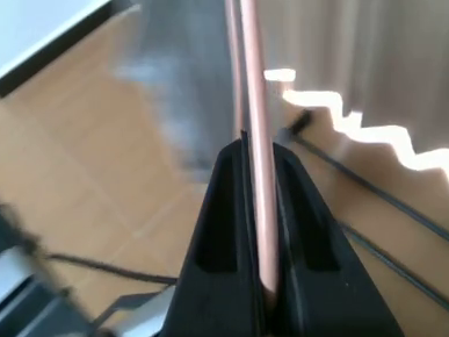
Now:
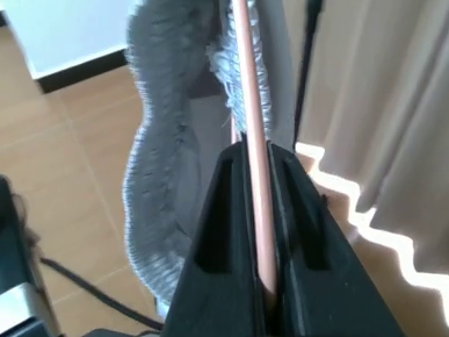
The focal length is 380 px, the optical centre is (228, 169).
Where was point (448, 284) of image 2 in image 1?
[448, 157]
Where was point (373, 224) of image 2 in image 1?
[363, 126]
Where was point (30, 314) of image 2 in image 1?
[25, 275]
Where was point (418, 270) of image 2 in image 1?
[417, 152]
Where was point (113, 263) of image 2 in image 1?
[119, 238]
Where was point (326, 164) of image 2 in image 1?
[299, 82]
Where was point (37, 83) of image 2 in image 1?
out of view
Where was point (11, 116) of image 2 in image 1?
out of view
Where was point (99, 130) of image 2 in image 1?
[66, 118]
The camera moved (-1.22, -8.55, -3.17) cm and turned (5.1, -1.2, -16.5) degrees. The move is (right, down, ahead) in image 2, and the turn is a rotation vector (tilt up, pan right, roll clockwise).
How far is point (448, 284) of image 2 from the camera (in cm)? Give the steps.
Same point in image 1: (448, 157)
Lens distortion: small
Without the rotation = (448, 157) rotated by (-5.1, 1.2, 16.5) degrees = (450, 256)
Parallax in y = 256 - 284 = -28 px
Pixels from centre = 256 - 169 = 87 px
Depth = (focal length * move down - pixels from centre * move ahead) / parallax = (380 * (-8.55) - 87 * (-3.17)) / (-28) = (-3249 - (-275.79)) / (-28) = -2973.21 / (-28) = 106.2 cm
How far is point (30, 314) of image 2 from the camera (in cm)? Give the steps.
Same point in image 1: (25, 275)
Lens distortion: small
Without the rotation = (25, 275) rotated by (-5.1, 1.2, 16.5) degrees = (4, 248)
Parallax in y = 248 - 314 = -66 px
Pixels from centre = 248 - 169 = 79 px
Depth = (focal length * move down - pixels from centre * move ahead) / parallax = (380 * (-8.55) - 79 * (-3.17)) / (-66) = (-3249 - (-250.43)) / (-66) = -2998.57 / (-66) = 45.4 cm
